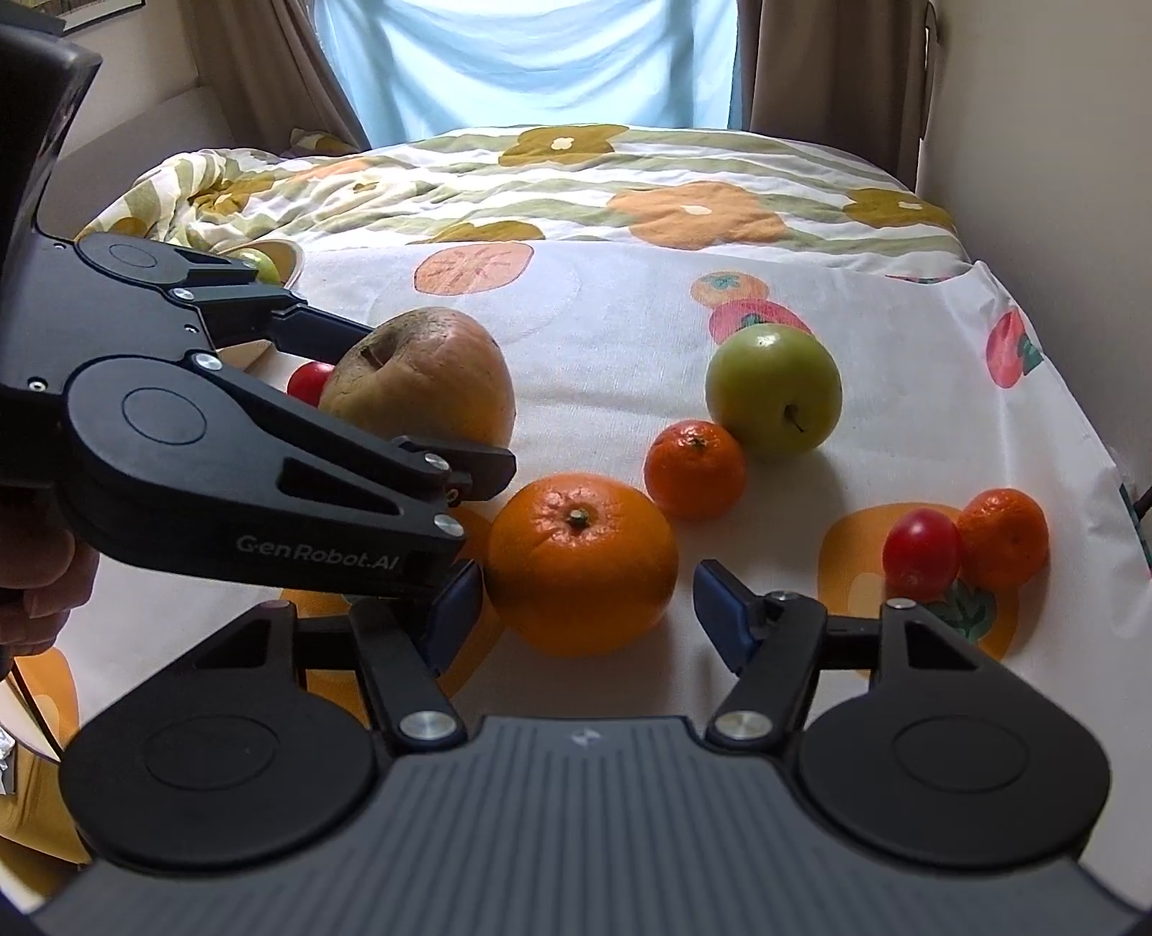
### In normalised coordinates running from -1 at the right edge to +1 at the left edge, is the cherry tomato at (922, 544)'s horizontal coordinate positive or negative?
negative

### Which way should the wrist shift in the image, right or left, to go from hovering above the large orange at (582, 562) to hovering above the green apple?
right

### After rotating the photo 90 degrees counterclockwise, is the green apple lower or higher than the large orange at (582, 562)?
higher

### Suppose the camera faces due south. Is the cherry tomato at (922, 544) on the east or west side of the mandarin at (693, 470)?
west

